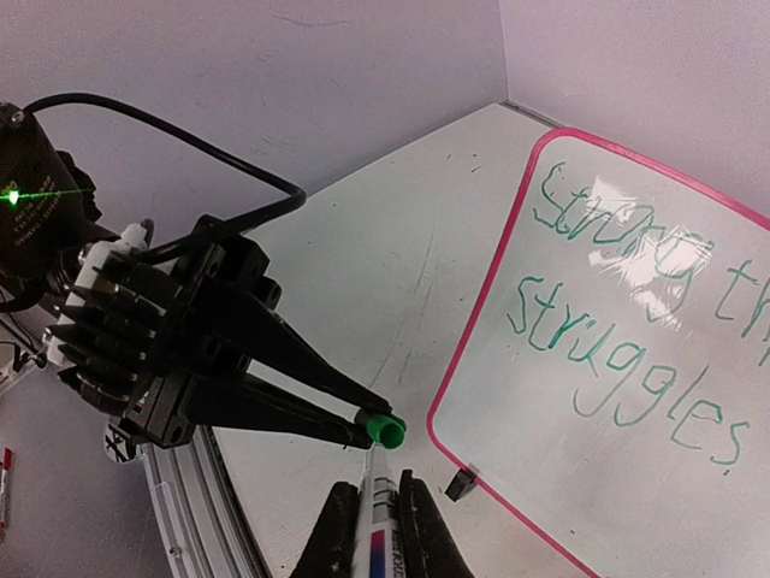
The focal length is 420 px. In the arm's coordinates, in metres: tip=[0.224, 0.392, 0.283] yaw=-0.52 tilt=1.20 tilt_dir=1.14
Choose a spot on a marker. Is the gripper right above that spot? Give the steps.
Marker: at (378, 554)
Spot straight below the gripper: (385, 497)
Gap right in the picture: about 0.004 m
Gap up in the picture: about -0.017 m
Picture right, in the arm's axes = (cos(yaw), sin(yaw)) = (cos(-0.52), sin(-0.52)) = (0.868, -0.497)
Picture up, in the arm's axes = (-sin(yaw), cos(yaw)) = (0.497, 0.868)
Move = gap right * picture right + gap up * picture up = 0.004 * (0.868, -0.497) + (-0.017) * (0.497, 0.868) = (-0.005, -0.017) m
New position = tip + move = (0.224, 0.392) + (-0.005, -0.017) = (0.219, 0.375) m
Distance to move = sqrt((-0.005)^2 + (-0.017)^2) = 0.018 m
Lined up (within 0.02 m)? 0.018 < 0.02, so yes
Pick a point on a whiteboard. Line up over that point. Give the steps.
Whiteboard: at (603, 400)
Spot straight below the gripper: (385, 497)
Gap right in the picture: about 0.113 m
Gap up in the picture: about 0.078 m
Picture right, in the arm's axes = (cos(yaw), sin(yaw)) = (cos(-0.52), sin(-0.52)) = (0.868, -0.497)
Picture up, in the arm's axes = (-sin(yaw), cos(yaw)) = (0.497, 0.868)
Move = gap right * picture right + gap up * picture up = 0.113 * (0.868, -0.497) + 0.078 * (0.497, 0.868) = (0.137, 0.012) m
New position = tip + move = (0.224, 0.392) + (0.137, 0.012) = (0.361, 0.404) m
Distance to move = sqrt(0.137^2 + 0.012^2) = 0.138 m
Lined up before the move (within 0.02 m)? 0.138 >= 0.02, so no
